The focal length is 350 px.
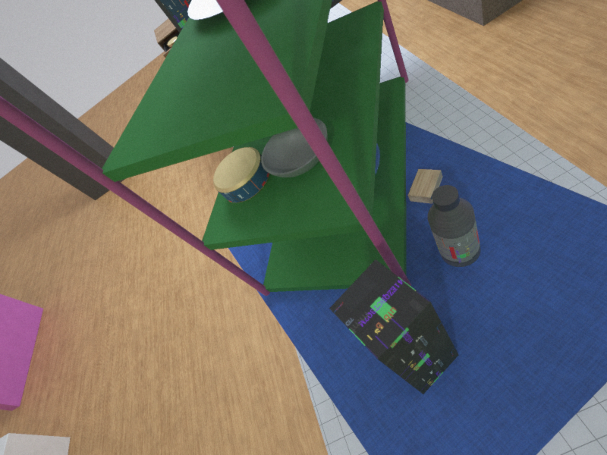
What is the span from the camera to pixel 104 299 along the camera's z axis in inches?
83.91

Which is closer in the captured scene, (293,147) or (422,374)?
(422,374)

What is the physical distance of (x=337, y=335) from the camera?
0.536 m

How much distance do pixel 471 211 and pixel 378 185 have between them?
22.3 centimetres

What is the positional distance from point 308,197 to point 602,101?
1.471 m

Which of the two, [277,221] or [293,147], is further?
[293,147]

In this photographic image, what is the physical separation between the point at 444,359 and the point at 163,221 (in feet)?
1.287

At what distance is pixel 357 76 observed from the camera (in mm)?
546

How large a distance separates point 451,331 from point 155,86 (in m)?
0.511

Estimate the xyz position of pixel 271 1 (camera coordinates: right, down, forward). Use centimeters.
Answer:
(-3.9, -27.2, 41.6)

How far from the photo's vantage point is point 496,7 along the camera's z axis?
1.767m

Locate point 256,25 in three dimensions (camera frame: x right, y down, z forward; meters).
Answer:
(-0.029, -0.126, 0.215)

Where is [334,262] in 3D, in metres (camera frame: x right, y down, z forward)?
(0.054, 0.060, 0.589)

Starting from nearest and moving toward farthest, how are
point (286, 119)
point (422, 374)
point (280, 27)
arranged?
1. point (286, 119)
2. point (280, 27)
3. point (422, 374)

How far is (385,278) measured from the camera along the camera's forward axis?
333mm

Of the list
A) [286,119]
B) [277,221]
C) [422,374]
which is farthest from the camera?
[277,221]

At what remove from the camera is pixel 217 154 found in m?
2.408

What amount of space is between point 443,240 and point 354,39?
395mm

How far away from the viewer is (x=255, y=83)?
324 mm

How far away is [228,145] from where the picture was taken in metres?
0.315

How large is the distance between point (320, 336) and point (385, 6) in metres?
0.605

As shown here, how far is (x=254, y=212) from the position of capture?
0.492m

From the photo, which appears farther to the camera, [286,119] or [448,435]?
[448,435]
